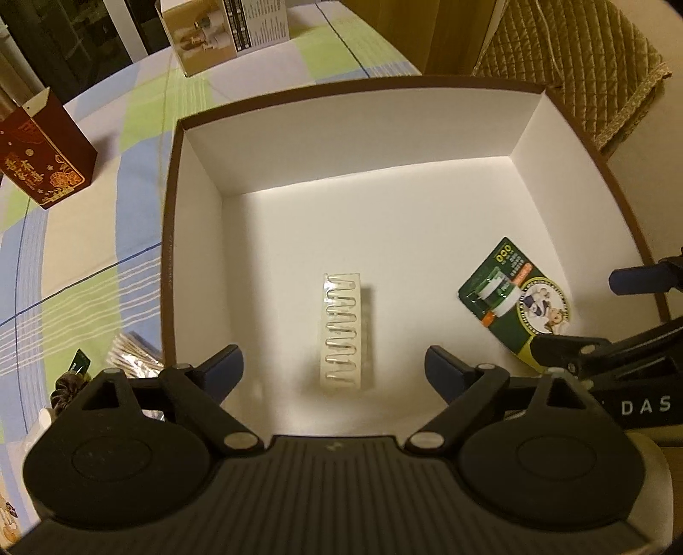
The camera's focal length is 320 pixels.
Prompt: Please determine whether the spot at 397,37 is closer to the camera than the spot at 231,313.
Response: No.

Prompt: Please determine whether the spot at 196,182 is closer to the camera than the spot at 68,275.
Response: Yes.

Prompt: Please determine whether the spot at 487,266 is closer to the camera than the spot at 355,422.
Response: No.

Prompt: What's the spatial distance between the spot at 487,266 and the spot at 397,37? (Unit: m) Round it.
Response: About 0.68 m.

